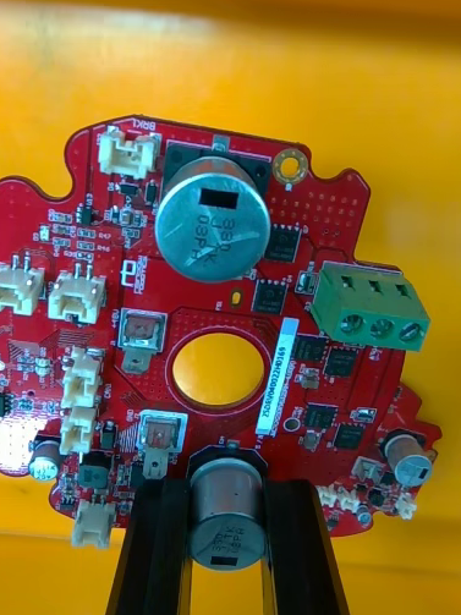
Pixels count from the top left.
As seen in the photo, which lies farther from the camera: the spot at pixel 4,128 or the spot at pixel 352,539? spot at pixel 352,539
